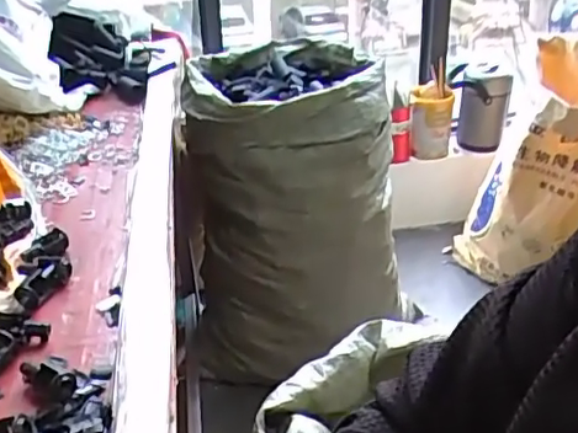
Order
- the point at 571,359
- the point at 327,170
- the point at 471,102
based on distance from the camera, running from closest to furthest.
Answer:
the point at 571,359 < the point at 327,170 < the point at 471,102

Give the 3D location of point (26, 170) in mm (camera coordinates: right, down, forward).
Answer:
(-355, -63, 931)

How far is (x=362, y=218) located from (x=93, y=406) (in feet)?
2.62

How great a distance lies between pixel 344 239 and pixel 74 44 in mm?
599

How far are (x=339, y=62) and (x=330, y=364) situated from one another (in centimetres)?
74.6

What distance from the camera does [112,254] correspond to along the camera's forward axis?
75.6 cm

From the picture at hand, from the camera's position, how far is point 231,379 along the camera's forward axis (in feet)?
4.98

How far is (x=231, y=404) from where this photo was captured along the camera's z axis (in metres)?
1.48

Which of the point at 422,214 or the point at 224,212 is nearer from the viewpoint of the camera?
the point at 224,212

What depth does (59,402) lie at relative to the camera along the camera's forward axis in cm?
54.1

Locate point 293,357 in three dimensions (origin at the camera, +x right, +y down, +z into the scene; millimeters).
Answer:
(10, 290, 1439)

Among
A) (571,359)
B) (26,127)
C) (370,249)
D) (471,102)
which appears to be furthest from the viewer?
(471,102)

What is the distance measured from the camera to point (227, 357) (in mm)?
1485

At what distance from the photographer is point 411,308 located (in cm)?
168.6

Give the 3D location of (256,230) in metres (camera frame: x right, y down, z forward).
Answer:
(-0.058, 0.025, 1.255)

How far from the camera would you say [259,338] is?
1422 millimetres

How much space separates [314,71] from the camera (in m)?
1.39

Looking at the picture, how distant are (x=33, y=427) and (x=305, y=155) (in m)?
0.74

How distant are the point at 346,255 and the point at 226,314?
0.28 metres

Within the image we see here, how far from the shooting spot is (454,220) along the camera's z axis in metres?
2.05

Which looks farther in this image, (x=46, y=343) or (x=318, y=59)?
(x=318, y=59)

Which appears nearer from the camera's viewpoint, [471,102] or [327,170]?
[327,170]

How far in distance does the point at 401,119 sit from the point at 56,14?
0.94m
